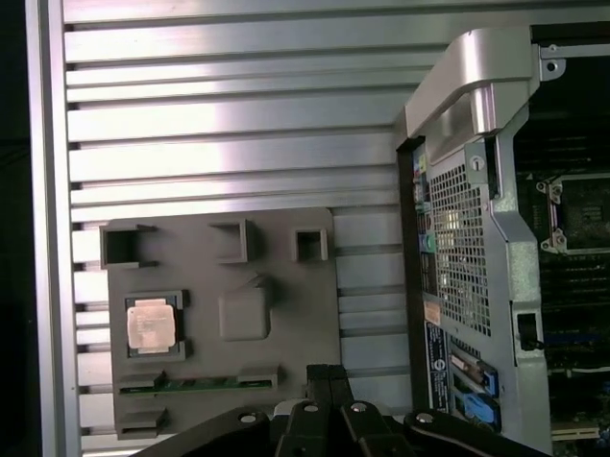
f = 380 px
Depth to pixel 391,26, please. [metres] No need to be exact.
Approx. 0.38 m
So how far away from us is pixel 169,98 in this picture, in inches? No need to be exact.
Approx. 15 in
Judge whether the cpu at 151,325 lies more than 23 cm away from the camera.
Yes
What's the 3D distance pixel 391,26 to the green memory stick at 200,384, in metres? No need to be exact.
Approx. 0.39 m
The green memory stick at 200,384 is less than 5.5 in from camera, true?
No
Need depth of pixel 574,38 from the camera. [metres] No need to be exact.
Approx. 0.21 m
